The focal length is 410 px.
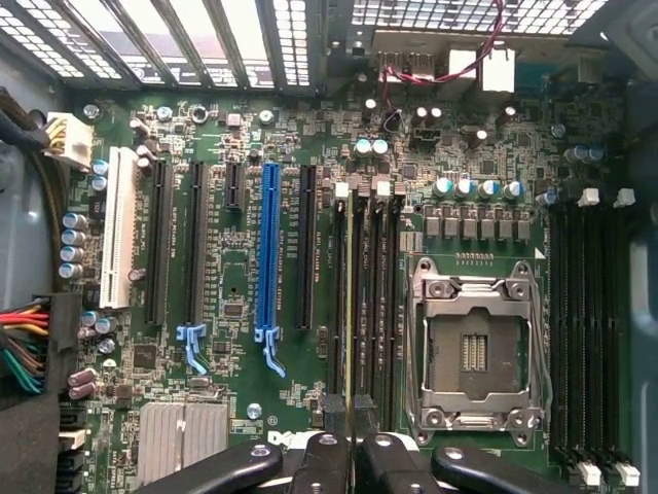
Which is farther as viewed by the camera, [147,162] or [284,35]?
[147,162]

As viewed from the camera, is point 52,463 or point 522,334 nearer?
point 52,463

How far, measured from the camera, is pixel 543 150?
0.238 m

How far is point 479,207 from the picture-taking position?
0.769ft

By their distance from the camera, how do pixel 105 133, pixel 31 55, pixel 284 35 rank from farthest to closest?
pixel 105 133, pixel 31 55, pixel 284 35

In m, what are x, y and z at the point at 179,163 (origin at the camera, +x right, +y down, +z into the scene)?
(-0.086, -0.051, 0.233)

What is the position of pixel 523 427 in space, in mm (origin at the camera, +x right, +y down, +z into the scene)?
(109, 98, 223)

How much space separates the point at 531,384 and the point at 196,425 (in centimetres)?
18.7

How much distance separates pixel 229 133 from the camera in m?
0.235

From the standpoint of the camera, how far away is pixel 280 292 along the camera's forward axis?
229 millimetres

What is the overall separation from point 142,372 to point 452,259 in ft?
0.611

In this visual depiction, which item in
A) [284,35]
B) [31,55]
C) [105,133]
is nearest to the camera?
[284,35]

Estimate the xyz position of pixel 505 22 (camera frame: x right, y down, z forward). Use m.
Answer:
(0.086, -0.112, 0.195)

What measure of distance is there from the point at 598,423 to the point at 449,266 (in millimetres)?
121

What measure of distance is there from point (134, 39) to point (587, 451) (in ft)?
1.031

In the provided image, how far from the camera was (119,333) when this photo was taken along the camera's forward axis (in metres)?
0.226

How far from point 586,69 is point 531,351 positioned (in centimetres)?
15.8

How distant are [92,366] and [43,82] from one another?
0.516 feet

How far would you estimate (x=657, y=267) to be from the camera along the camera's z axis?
0.223m

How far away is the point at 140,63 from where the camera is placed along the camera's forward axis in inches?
8.21

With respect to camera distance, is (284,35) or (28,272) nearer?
(284,35)

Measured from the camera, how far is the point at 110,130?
0.763 feet

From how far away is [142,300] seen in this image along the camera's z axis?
227 millimetres
